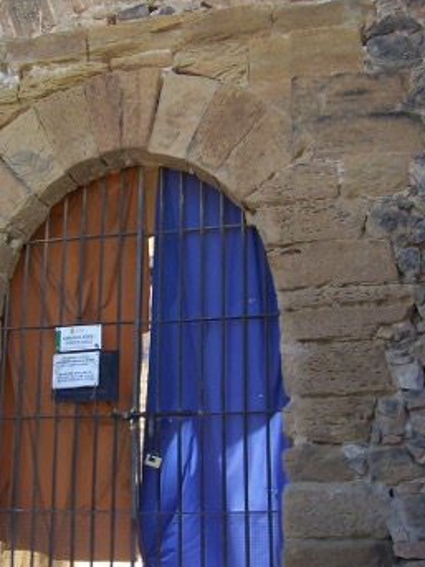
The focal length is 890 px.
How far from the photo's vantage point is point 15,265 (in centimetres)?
435

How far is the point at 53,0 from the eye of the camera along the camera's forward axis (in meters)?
4.55

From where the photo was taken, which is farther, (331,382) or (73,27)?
(73,27)

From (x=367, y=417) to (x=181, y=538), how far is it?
0.98 metres

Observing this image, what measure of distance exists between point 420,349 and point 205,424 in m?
0.98

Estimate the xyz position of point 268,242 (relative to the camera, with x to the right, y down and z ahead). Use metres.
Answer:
(0.24, -0.18, 3.89)

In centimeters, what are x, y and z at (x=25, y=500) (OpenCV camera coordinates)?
(-87, 101, 409)

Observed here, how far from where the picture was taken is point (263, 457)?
12.6 ft

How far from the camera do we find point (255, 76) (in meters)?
4.15

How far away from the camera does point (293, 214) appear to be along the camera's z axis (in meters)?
3.91

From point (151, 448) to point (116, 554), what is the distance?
494mm

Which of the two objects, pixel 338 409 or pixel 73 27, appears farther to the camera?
pixel 73 27

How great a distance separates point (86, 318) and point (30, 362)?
35 cm

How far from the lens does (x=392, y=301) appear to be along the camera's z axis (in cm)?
370

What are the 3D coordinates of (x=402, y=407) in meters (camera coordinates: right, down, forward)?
(0.75, 0.49, 3.58)

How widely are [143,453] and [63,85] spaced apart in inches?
72.2

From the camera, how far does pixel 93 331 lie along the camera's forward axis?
4.18 metres

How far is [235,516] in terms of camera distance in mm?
3806

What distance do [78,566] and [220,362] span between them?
277 centimetres

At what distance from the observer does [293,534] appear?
137 inches
